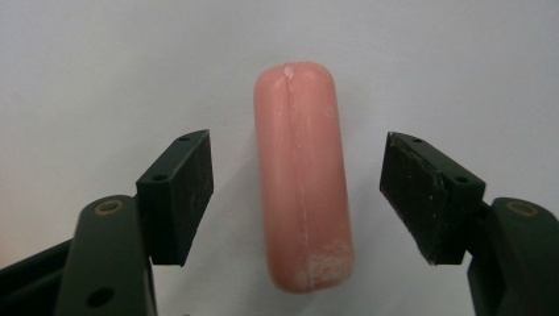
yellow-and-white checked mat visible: No.
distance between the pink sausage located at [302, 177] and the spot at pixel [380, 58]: 10 cm.
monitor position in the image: No monitor visible.
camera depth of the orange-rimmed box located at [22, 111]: No orange-rimmed box in view.
